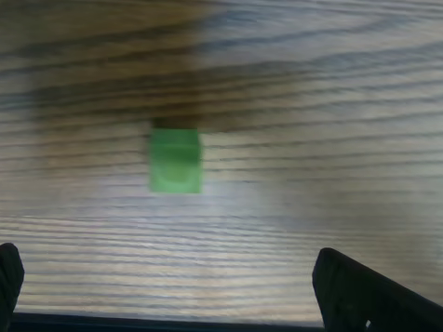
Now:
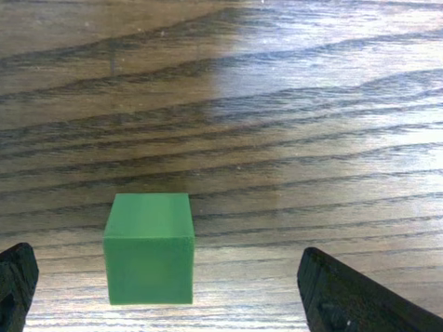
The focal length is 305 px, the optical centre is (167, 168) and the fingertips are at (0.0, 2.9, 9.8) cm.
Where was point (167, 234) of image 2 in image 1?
[186, 146]
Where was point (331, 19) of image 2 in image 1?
[291, 19]
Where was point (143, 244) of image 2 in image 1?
[172, 150]
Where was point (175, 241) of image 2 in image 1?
[190, 150]
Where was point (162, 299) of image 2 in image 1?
[181, 191]
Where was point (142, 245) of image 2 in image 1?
[171, 151]
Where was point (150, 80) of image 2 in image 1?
[179, 53]
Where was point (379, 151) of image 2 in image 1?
[324, 105]
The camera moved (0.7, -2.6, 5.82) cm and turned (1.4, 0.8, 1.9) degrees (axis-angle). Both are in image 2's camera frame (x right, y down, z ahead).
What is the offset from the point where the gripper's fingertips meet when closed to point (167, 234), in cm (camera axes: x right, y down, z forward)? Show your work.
Match in image 1: (186, 146)
Lens distortion: small
Without the rotation = (186, 146) rotated by (-1.4, -0.8, -1.9) degrees = (181, 153)
Disparity in y = 153 - 234 = -81 px
Pixels from centre = 153 - 168 = -15 px
Depth = (focal length * move down - pixels from centre * move ahead) / disparity = (305 * (-2.6) - (-15) * 5.82) / (-81) = (-793 - (-87.3)) / (-81) = -705.7 / (-81) = 8.7 cm
Right of the camera = (x - centre x) * depth / focal length = (167 - 167) * 8.7 / 305 = 0.0 cm
Down from the camera = (y - centre y) * depth / focal length = (234 - 168) * 8.7 / 305 = 1.9 cm
From the fingertips = (right, down, depth) - fingertips = (0.0, 1.9, 8.7) - (0.0, 2.9, 9.8) = (0.0, -1.0, -1.1) cm
Between the fingers? maybe
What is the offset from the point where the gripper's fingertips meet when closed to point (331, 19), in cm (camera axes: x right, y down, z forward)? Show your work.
Match in image 1: (291, 19)
Lens distortion: small
Without the rotation = (291, 19) rotated by (-1.4, -0.8, -1.9) degrees = (280, 25)
Disparity in x = 280 - 331 = -51 px
Pixels from centre = 280 - 167 = 113 px
Depth = (focal length * move right - pixels from centre * move ahead) / disparity = (305 * 0.7 - 113 * 5.82) / (-51) = (213.5 - 657.66) / (-51) = -444.16 / (-51) = 8.7 cm
Right of the camera = (x - centre x) * depth / focal length = (331 - 167) * 8.7 / 305 = 4.7 cm
Down from the camera = (y - centre y) * depth / focal length = (19 - 168) * 8.7 / 305 = -4.3 cm
From the fingertips = (right, down, depth) - fingertips = (4.7, -4.3, 8.7) - (0.0, 2.9, 9.8) = (4.7, -7.2, -1.1) cm
Between the fingers? no
